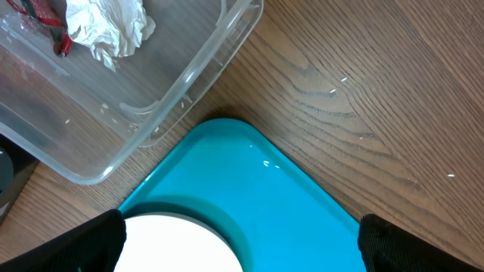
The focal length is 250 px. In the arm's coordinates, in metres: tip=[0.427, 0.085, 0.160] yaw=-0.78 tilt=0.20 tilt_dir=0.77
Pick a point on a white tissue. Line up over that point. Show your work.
White tissue: pixel (110, 25)
Going straight down, the gripper lands at: (242, 130)
Offset right in the image ≈ -0.102 m
Offset up in the image ≈ 0.092 m
Image right, in the arm's axes = (cos(yaw), sin(yaw)) = (cos(-0.78), sin(-0.78)) = (0.711, -0.703)
Image up, in the arm's axes = (-sin(yaw), cos(yaw)) = (0.703, 0.711)
Move = offset right × image right + offset up × image up = -0.102 × (0.711, -0.703) + 0.092 × (0.703, 0.711) = (-0.008, 0.137) m
Target = tip + move = (0.427, 0.085) + (-0.008, 0.137) = (0.419, 0.222) m
Length of the move = √((-0.008)² + 0.137²) = 0.137 m
Already lined up (within 0.02 m)? 0.137 ≥ 0.02, so no
